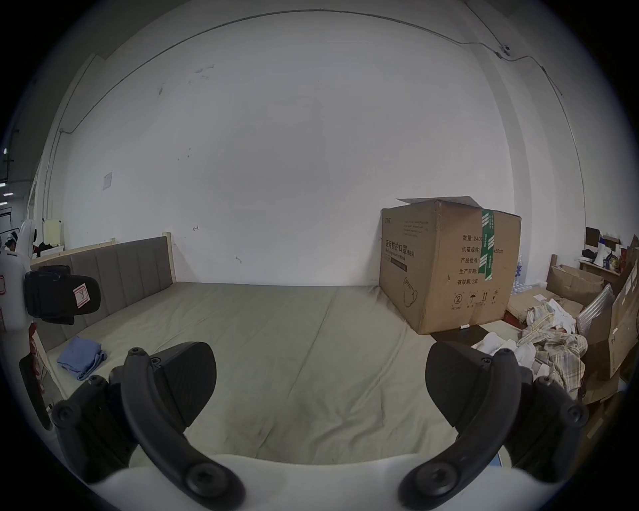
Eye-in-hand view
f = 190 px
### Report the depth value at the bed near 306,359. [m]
0.511 m

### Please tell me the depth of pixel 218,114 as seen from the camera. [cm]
100.2 cm

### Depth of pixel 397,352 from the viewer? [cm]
52.9 cm

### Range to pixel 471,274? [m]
0.570 m

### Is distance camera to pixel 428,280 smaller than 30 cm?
no

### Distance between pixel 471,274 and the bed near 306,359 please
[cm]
66.8 cm

